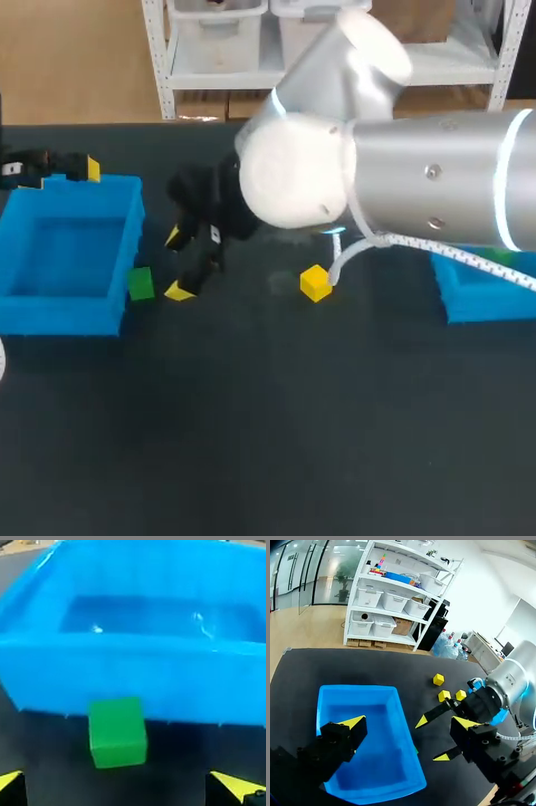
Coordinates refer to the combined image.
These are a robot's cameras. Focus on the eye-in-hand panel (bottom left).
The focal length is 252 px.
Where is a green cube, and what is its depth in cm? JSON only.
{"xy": [115, 730], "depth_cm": 13.1}
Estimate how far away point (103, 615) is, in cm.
24.5
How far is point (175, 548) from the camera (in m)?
0.216
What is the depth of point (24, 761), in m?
0.148
